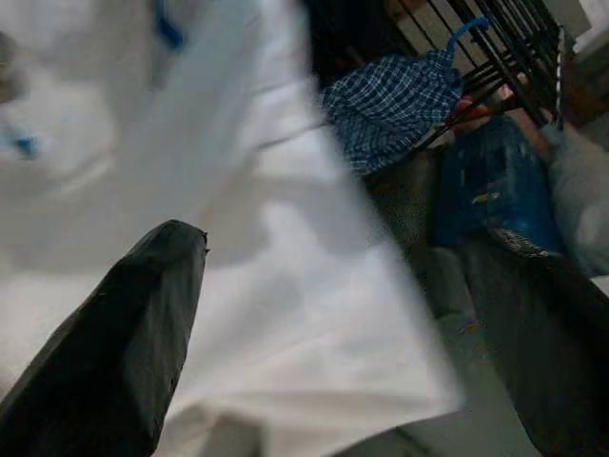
distance camera the surface at 543,184
[inches] Approx. 39.6 in
Need to know how much deeper the surface at 366,98 is than the surface at 159,232. [inches] Approx. 19.0 in
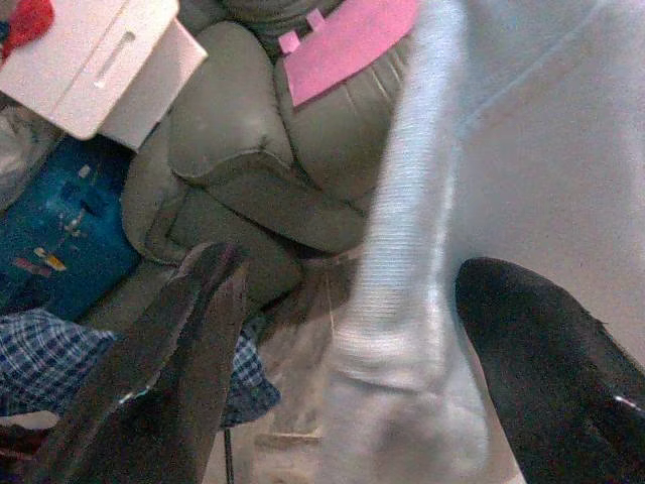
distance camera the surface at 152,148
[inches] Approx. 33.6 in
